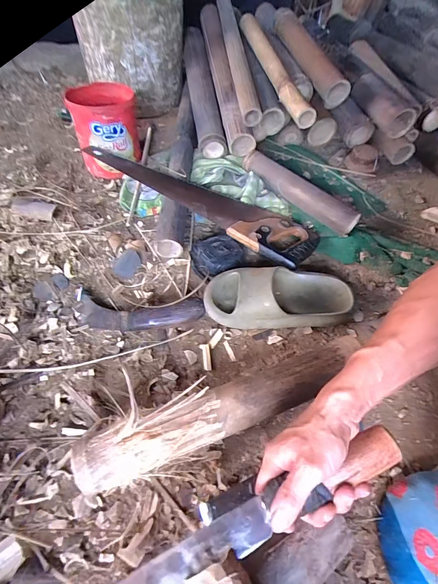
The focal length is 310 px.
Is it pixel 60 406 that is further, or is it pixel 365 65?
pixel 365 65

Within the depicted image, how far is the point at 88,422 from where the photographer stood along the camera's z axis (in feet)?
1.392

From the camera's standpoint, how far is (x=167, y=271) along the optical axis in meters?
0.574

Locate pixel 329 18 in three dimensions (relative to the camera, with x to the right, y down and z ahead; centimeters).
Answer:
(39.7, -98.4, 111.8)

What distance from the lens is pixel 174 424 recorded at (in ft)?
1.214

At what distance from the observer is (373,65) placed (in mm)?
789

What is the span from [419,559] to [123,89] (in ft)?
2.951

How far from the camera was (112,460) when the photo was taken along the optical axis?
13.68 inches

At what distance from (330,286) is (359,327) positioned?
0.275ft

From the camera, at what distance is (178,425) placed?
1.210 feet

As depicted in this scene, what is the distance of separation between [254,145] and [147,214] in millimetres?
287

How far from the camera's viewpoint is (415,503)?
36.4 centimetres

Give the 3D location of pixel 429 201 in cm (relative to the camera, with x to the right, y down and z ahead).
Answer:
(49.3, -21.3, 72.9)

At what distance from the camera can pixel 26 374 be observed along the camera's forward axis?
0.458 meters

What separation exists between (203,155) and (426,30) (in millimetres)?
1086

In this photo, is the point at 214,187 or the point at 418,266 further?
the point at 214,187

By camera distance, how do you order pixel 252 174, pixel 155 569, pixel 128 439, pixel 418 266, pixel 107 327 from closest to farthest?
pixel 155 569
pixel 128 439
pixel 107 327
pixel 418 266
pixel 252 174

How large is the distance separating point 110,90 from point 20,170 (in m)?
0.277

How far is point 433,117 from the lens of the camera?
2.501 feet

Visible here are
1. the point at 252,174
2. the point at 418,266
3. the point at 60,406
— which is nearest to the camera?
the point at 60,406

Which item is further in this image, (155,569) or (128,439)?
(128,439)

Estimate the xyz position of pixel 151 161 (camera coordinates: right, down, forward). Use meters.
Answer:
(-0.158, -0.309, 0.734)

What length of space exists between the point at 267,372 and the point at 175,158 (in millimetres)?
507
